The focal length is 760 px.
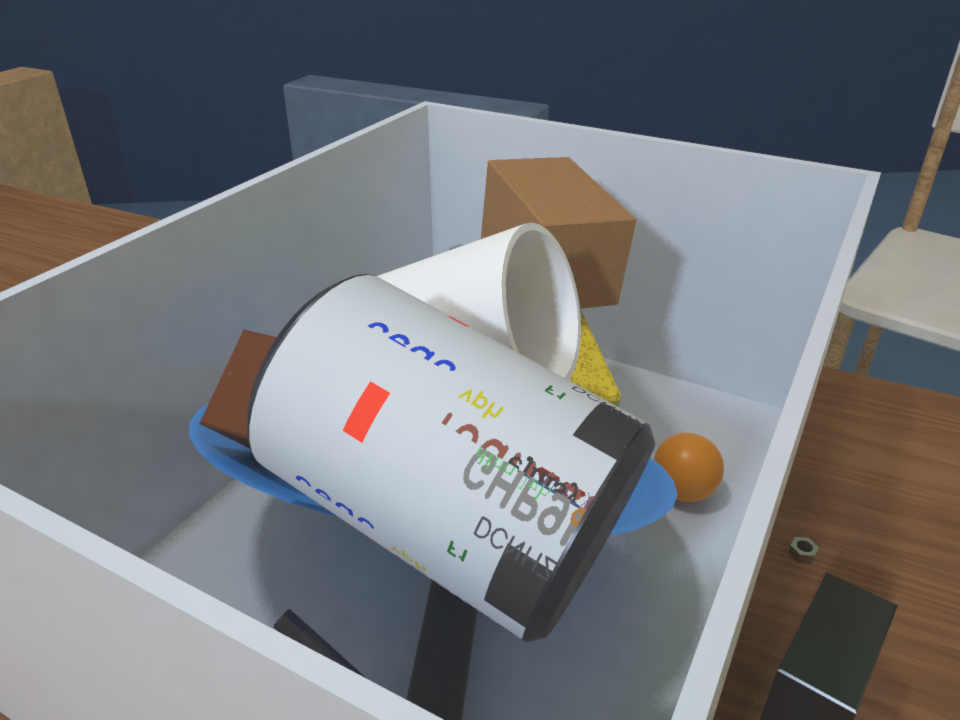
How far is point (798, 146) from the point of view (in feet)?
10.06

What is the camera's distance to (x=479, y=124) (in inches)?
20.74

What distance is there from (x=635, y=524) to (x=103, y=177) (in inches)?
118.71

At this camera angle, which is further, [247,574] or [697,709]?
[247,574]

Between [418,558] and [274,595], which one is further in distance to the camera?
[274,595]

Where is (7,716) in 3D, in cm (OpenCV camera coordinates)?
(-20.9, 15.8, 33.8)

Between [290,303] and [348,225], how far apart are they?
6.8cm

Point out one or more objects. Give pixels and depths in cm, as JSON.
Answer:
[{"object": "ball", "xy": [691, 465], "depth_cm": 42.3}, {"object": "nut", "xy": [805, 546], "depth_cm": 41.8}]

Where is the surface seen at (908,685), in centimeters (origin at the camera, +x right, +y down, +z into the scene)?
(19.7, 15.0, 35.2)

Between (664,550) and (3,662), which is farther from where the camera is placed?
(664,550)

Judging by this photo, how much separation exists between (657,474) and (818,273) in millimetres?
181

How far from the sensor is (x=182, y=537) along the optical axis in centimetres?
42.3

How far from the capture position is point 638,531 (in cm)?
42.7

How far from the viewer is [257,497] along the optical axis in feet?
1.47

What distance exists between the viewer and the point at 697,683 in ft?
0.54

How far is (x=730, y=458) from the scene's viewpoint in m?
0.48

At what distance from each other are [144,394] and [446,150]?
277mm

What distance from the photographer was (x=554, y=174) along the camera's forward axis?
0.42m
